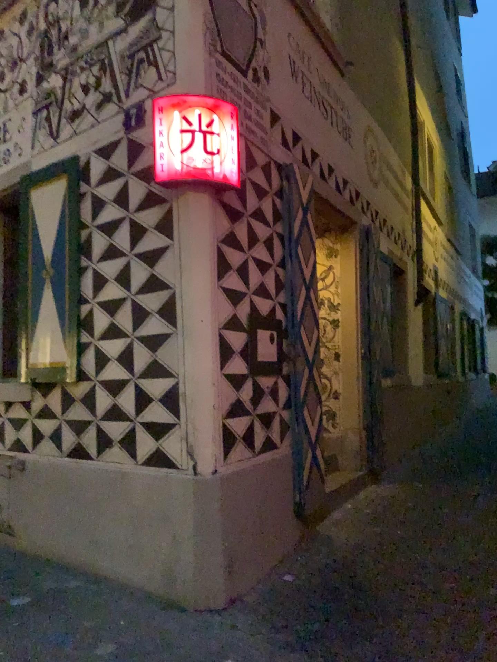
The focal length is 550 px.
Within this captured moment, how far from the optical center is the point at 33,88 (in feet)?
14.6

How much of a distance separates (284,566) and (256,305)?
1.72 meters

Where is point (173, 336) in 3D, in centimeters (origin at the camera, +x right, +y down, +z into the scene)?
(-44, 7, 323)

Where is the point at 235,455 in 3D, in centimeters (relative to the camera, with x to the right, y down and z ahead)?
(-7, 81, 337)

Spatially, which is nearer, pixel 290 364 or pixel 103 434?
pixel 103 434

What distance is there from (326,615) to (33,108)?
13.8 feet

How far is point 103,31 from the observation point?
387cm

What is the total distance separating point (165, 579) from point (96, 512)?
0.73 metres

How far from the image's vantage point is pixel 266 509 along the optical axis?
361 centimetres

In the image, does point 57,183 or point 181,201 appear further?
point 57,183

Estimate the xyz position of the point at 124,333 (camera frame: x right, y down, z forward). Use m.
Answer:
(-0.80, 0.06, 3.57)

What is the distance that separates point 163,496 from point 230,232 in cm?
167

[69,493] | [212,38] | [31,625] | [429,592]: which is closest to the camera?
[31,625]

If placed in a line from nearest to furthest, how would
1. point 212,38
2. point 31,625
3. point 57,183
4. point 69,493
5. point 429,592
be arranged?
point 31,625 → point 429,592 → point 212,38 → point 69,493 → point 57,183

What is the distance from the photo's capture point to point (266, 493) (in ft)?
11.9

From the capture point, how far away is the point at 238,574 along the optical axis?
324 cm

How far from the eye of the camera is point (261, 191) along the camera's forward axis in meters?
3.87

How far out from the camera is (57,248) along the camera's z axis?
4.05 metres

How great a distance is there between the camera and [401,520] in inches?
174

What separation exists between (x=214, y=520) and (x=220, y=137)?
7.37 ft

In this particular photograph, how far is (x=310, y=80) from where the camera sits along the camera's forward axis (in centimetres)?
497

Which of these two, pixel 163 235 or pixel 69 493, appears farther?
pixel 69 493

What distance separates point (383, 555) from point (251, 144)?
2949 millimetres
